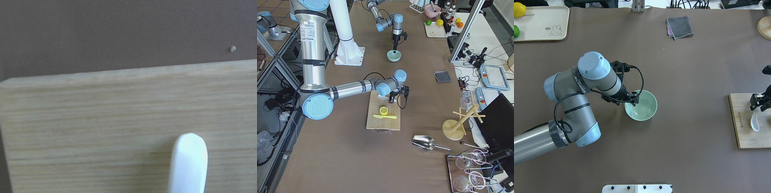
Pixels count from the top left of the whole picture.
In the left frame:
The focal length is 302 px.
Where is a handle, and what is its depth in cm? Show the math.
Location: (186, 184)
Edge pixels: (169, 177), (205, 180)
Size in the image = sqrt((205 - 169)^2 + (180 - 177)^2) = 36 px
Real size: about 1.7 cm
Depth = focal length * real size / size in the image = 302 * 1.7 / 36 = 14.3 cm
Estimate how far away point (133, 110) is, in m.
0.150
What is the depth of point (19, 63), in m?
0.167
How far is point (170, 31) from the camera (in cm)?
15.9
